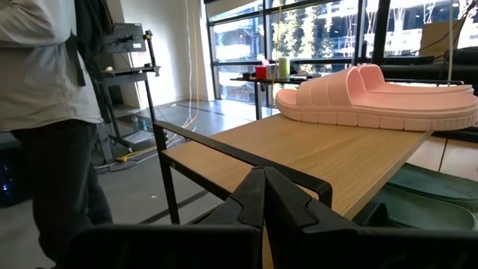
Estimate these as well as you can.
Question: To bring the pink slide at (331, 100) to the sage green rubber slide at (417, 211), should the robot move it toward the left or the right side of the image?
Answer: right

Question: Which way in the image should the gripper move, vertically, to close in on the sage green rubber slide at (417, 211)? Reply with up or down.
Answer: down

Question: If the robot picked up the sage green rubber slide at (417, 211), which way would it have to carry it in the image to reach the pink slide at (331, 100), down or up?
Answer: up

